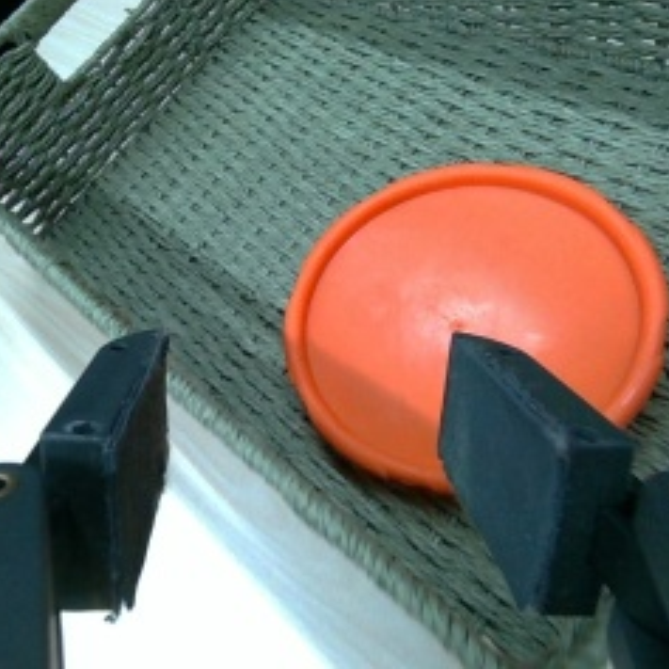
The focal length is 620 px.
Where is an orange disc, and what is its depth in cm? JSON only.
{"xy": [478, 311], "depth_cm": 25.2}
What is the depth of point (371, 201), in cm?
29.1
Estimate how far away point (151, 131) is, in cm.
42.9
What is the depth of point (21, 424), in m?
0.369
